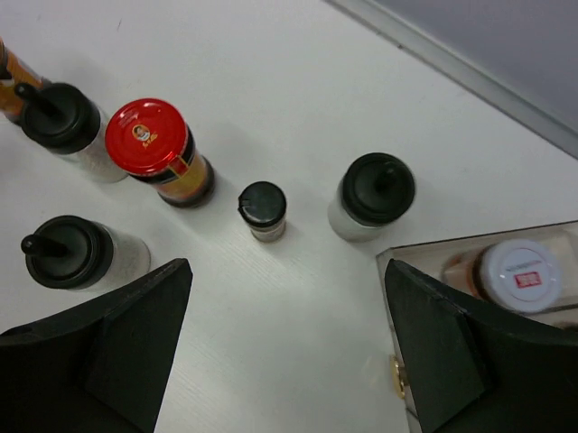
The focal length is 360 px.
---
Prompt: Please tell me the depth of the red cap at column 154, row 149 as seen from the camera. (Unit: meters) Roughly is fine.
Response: I'd estimate 0.28 m.

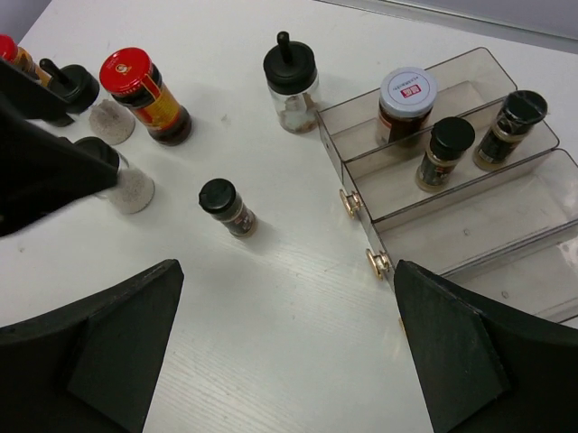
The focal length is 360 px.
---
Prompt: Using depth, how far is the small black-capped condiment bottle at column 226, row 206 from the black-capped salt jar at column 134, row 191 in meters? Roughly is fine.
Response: It comes to 0.18 m.

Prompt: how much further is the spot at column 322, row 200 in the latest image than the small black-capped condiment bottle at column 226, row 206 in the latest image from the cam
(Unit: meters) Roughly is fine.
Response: Looks like 0.10 m.

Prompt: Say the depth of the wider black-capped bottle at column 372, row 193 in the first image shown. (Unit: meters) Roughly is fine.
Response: The depth is 0.30 m.

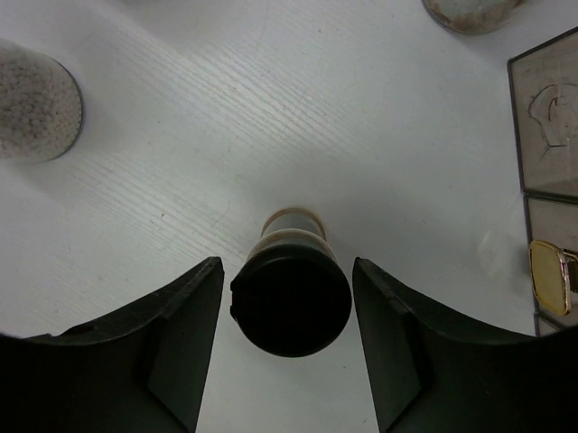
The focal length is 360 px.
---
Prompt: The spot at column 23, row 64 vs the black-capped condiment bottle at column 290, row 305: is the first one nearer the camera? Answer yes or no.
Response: no

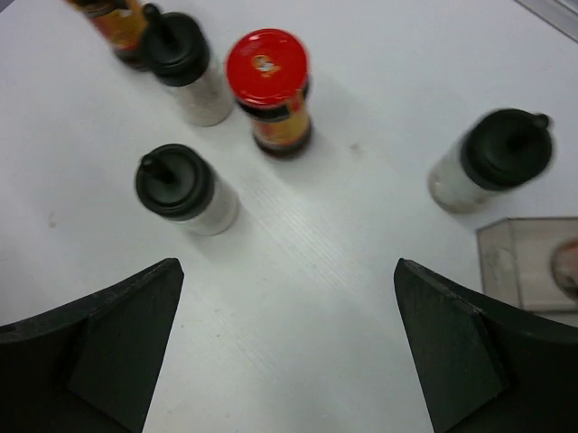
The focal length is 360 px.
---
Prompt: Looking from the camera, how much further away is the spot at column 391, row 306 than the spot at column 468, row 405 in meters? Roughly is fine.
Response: Roughly 0.27 m farther from the camera.

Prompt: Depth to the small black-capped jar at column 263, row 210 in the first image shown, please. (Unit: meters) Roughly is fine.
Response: Around 0.30 m.

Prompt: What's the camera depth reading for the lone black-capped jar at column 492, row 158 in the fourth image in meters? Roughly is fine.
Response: Around 0.27 m.

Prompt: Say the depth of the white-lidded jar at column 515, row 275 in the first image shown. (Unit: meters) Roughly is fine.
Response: About 0.29 m from the camera.

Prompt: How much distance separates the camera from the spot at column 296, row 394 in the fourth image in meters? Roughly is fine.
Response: Close to 0.35 m.

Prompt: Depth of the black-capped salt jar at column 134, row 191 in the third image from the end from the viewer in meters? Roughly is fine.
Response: The depth is 0.48 m.

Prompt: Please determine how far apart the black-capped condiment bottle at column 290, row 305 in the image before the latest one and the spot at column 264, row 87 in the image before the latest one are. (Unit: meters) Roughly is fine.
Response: About 0.14 m apart.

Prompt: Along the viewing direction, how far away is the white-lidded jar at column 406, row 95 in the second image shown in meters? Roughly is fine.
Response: 0.39 m.

